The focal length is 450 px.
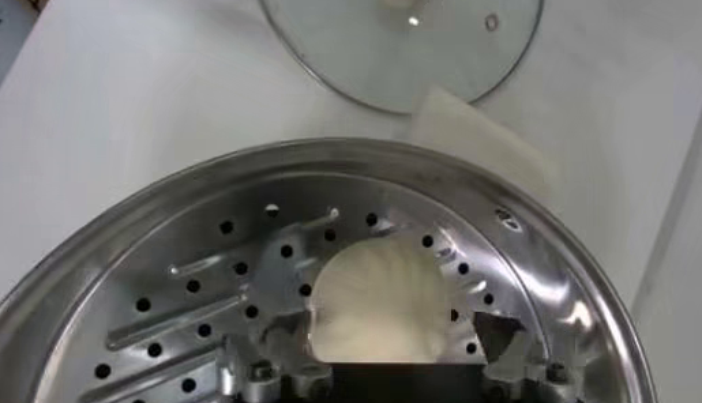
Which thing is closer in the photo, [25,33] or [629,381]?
[629,381]

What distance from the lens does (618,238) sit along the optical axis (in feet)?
1.465

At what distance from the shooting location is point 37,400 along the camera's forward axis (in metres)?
0.203

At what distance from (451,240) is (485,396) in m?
0.120

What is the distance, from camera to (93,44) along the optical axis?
36.4cm

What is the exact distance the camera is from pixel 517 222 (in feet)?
0.787

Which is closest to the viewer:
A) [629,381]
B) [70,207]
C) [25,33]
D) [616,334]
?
[629,381]

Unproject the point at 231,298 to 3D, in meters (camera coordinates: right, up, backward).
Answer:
(-0.068, -0.056, -0.256)

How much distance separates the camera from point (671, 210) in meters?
0.461

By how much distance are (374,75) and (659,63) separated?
1.041ft

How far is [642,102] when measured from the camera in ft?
1.501

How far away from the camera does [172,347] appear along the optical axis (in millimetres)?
230

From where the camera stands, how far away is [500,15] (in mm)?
425

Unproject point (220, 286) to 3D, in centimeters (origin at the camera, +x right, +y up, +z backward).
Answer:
(-7.3, -4.8, -25.2)

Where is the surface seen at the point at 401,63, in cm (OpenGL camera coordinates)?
(4.6, 12.5, -40.6)

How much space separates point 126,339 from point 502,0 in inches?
16.49

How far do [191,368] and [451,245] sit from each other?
0.526 ft

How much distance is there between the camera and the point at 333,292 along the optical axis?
25.0 cm

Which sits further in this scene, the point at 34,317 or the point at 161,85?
the point at 161,85

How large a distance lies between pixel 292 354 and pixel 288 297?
0.097 meters

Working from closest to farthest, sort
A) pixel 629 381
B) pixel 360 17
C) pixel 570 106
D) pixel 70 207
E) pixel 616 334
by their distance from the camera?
pixel 629 381 < pixel 616 334 < pixel 70 207 < pixel 360 17 < pixel 570 106

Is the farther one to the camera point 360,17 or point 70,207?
point 360,17

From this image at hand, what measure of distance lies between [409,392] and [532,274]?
0.130 m
